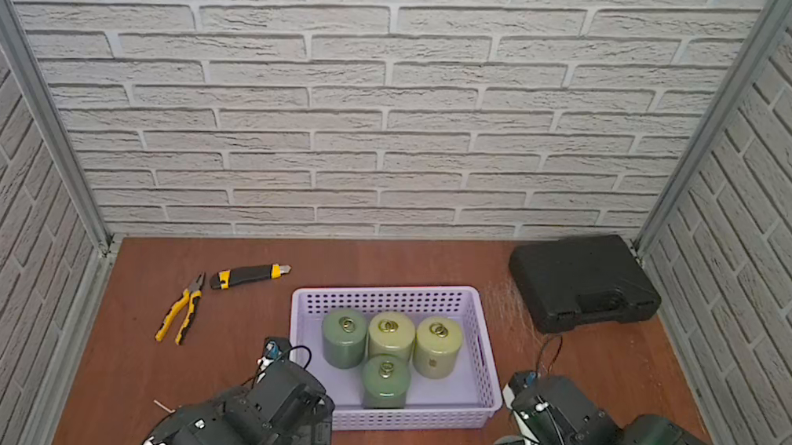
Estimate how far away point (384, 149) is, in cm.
109.3
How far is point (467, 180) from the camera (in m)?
1.15
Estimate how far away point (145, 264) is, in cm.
119.7
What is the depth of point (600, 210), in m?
1.21
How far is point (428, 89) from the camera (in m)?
1.00
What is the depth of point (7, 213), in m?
0.92
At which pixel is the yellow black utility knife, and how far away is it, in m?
(224, 279), 1.136 m
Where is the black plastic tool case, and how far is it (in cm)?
(563, 284), 108.1 cm
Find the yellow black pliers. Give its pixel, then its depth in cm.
(191, 297), 110.9 cm
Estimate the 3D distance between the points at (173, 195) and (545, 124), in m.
0.75
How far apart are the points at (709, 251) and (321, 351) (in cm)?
73.9
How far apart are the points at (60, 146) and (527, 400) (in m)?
0.94
